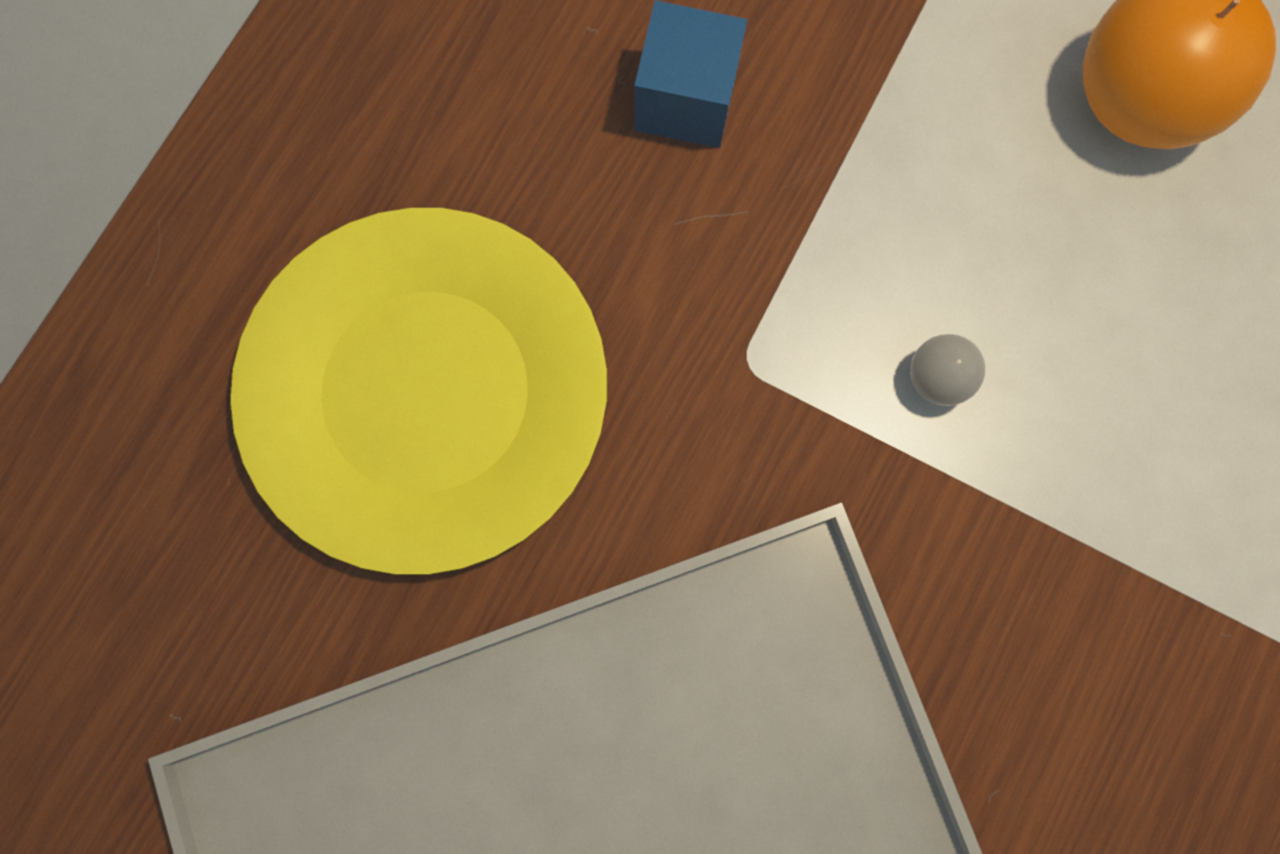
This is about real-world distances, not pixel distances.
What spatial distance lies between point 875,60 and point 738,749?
32.2 centimetres

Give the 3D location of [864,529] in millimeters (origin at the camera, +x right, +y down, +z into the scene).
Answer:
(98, 45, 432)

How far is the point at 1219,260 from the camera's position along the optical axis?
45.4 cm

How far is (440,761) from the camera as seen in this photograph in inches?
16.16

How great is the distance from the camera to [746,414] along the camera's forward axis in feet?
1.444

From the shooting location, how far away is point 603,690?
416 millimetres

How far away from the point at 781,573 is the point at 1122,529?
151 millimetres

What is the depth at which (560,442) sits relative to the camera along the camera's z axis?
0.425m

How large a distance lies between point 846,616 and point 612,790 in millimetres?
122

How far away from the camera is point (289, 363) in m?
0.431

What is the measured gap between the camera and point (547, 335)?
1.426 ft

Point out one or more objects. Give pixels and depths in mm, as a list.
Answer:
- ball (947, 369): 413 mm
- plate (418, 391): 436 mm

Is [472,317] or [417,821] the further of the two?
[472,317]

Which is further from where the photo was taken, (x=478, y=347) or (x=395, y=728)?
(x=478, y=347)

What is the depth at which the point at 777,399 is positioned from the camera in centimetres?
44.1

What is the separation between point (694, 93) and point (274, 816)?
0.349 meters

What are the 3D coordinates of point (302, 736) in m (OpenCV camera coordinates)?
(-0.140, 0.129, 0.412)
